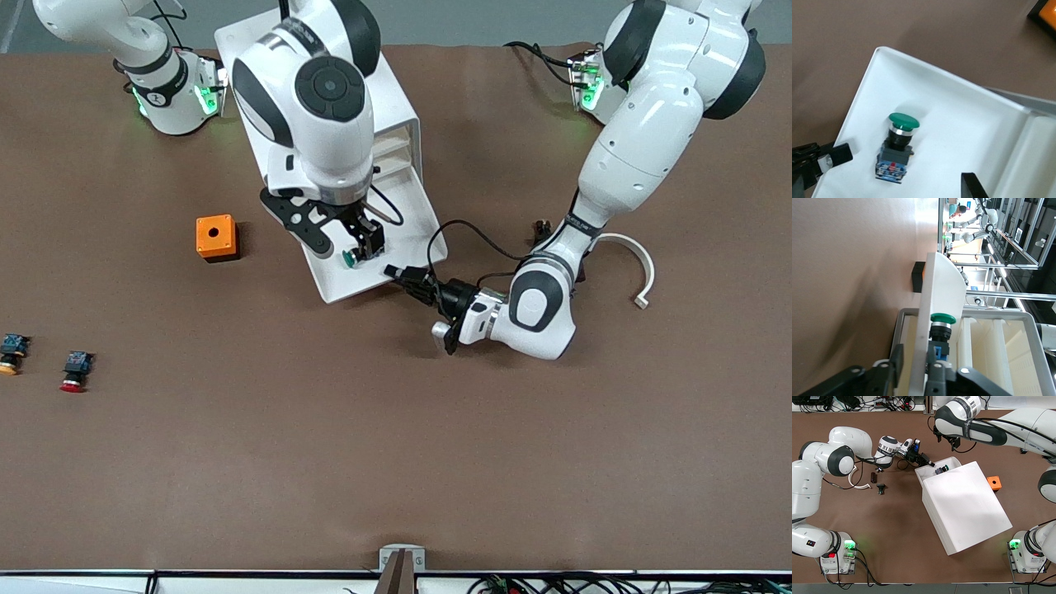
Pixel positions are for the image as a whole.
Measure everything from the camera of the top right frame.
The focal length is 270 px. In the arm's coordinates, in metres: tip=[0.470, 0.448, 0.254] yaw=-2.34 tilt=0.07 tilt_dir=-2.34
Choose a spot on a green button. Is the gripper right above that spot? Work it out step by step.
Green button: pixel (897, 147)
Spot straight below the gripper: (880, 111)
Error right in the picture ≈ 0.018 m
Error up in the picture ≈ -0.038 m
Picture right, in the arm's axes = (cos(yaw), sin(yaw)) = (cos(-2.34), sin(-2.34)) = (-0.696, -0.718)
Picture up, in the arm's axes = (-sin(yaw), cos(yaw)) = (0.718, -0.696)
Move = error right * picture right + error up * picture up = 0.018 * (-0.696, -0.718) + (-0.038) * (0.718, -0.696) = (-0.040, 0.014) m
New position = tip + move = (0.470, 0.448) + (-0.040, 0.014) = (0.430, 0.462) m
Distance to move = sqrt((-0.040)^2 + 0.014^2) = 0.042 m
Lined up (within 0.02 m)? 0.042 >= 0.02, so no
